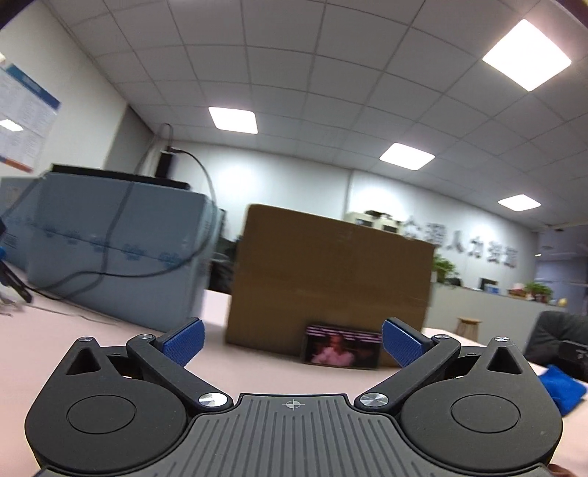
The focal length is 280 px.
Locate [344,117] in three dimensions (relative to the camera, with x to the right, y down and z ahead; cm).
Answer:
(57.3, -158.1, 285.6)

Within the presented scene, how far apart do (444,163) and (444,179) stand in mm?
574

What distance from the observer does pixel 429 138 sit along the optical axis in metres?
2.818

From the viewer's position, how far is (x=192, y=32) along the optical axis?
5.505ft

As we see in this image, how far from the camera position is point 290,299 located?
1.757 feet

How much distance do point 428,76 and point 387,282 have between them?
7.370ft

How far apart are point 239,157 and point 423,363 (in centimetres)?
461.0

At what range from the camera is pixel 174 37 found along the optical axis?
172.2 centimetres

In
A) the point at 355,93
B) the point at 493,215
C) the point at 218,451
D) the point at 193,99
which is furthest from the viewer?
the point at 493,215

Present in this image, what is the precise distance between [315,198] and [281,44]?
2685mm

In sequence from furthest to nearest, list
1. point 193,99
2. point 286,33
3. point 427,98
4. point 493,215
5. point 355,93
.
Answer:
point 493,215 > point 193,99 > point 355,93 > point 427,98 > point 286,33

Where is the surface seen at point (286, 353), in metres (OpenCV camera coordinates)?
(-0.017, 0.201, 0.532)

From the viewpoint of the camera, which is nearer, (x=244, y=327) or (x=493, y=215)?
(x=244, y=327)

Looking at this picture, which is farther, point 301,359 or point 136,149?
point 136,149

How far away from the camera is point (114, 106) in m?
2.653

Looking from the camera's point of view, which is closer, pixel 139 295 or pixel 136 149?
pixel 139 295

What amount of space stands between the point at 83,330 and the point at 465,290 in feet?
11.099

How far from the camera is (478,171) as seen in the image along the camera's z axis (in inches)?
125.07

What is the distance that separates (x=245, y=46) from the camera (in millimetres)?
1877

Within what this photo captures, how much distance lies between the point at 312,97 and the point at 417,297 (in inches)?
106.05

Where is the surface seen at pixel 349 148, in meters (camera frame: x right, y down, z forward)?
(0.774, -1.506, 3.657)

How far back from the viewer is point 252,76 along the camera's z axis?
233.8 centimetres

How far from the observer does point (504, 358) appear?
0.071 m
